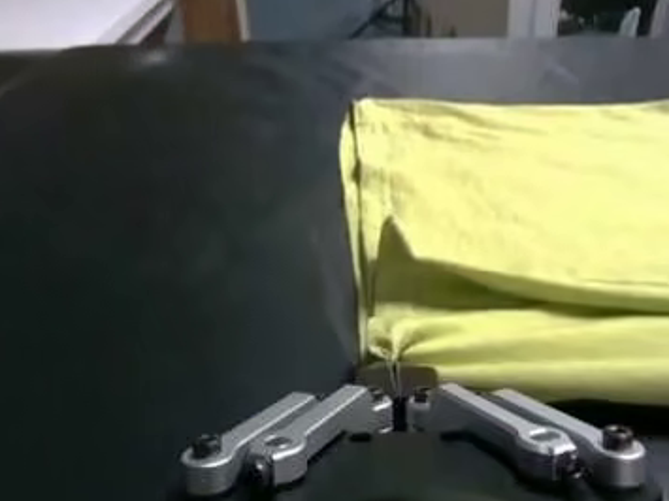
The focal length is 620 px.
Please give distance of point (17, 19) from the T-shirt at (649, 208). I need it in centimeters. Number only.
79.3
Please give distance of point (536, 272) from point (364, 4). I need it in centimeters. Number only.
424.6
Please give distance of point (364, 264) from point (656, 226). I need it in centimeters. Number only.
16.5
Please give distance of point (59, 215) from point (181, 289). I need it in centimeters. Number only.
11.6
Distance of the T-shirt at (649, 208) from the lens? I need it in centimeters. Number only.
35.0
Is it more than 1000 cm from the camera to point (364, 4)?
no
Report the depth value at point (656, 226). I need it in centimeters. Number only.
33.2
